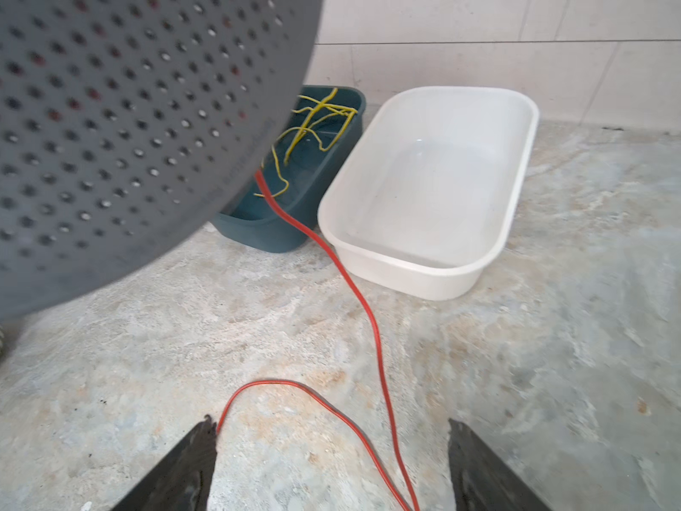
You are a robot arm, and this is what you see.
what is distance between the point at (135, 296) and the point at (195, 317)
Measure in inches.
Approx. 4.0 in.
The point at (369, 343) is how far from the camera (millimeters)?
Approx. 264 mm.
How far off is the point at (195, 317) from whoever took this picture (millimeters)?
Approx. 317 mm.
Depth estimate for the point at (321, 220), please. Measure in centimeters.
Approx. 27.3 cm.
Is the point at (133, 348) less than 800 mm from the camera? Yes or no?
Yes.
